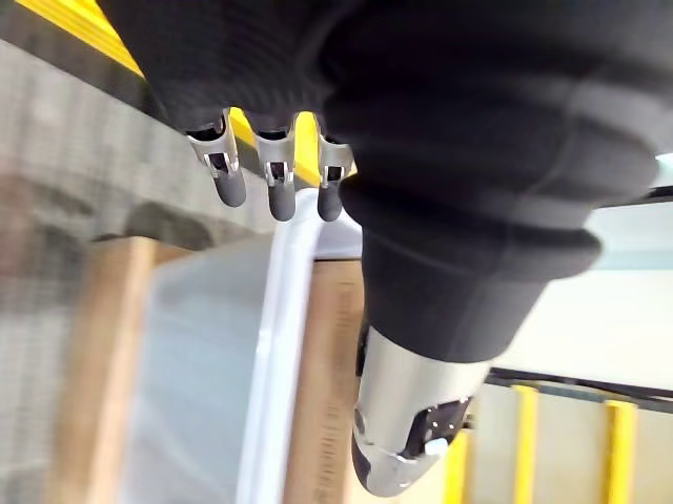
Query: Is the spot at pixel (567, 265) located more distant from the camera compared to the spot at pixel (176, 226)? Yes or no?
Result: no
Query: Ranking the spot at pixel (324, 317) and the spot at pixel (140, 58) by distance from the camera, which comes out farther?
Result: the spot at pixel (324, 317)
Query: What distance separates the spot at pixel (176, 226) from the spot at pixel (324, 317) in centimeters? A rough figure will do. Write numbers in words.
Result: fifty-eight centimetres
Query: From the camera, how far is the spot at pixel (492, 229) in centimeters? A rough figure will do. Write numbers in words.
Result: six centimetres
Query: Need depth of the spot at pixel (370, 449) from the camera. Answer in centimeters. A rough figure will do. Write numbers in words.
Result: twelve centimetres
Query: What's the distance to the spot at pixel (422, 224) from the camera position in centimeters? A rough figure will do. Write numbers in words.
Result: six centimetres
